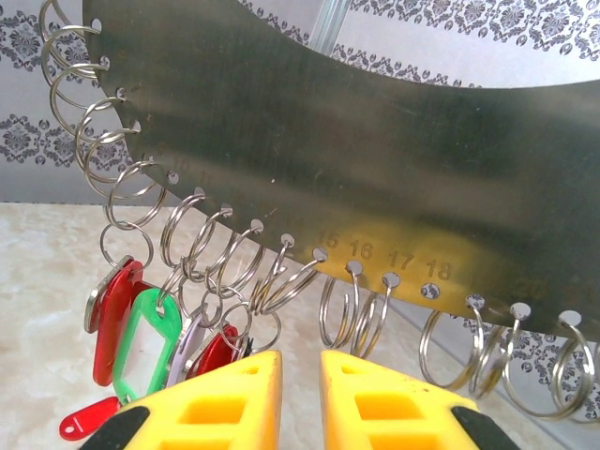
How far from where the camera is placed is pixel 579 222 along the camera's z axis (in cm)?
7.0

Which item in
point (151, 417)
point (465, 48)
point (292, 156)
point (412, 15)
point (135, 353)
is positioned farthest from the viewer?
point (412, 15)

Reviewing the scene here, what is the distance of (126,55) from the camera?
0.103 meters

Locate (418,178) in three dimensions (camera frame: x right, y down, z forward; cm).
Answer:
(2.6, -1.1, 8.0)

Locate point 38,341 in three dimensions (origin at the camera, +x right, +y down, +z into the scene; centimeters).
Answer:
(-23.4, 10.1, 32.6)

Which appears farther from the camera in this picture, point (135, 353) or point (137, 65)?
point (135, 353)

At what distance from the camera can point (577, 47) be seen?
481 mm

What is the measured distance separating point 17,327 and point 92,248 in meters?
0.158

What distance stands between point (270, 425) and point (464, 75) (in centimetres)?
64.5

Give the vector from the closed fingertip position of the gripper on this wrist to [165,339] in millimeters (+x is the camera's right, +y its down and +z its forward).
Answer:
(-45, 1, 27)

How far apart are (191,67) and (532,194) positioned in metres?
0.087

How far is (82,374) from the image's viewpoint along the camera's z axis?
12.37 inches

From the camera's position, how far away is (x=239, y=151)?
0.099 metres

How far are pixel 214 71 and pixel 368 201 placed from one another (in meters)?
0.052

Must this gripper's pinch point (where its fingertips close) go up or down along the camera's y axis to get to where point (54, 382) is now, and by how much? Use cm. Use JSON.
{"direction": "down", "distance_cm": 9.1}

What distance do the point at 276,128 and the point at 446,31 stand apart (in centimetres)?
63.8

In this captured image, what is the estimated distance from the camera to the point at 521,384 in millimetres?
525

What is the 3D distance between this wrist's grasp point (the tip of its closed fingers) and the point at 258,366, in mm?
17

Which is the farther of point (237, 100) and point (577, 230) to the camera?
point (237, 100)

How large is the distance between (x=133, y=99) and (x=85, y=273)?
391 mm

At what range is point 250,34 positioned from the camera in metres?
0.089

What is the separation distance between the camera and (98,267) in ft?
1.468

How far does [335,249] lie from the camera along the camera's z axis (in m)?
0.094

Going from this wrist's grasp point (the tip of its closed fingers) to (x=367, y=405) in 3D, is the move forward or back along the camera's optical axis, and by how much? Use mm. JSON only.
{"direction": "back", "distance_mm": 22}

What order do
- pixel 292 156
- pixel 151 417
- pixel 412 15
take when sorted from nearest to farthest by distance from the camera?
pixel 151 417, pixel 292 156, pixel 412 15

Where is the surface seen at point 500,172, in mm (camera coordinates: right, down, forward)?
(40, -11, 74)
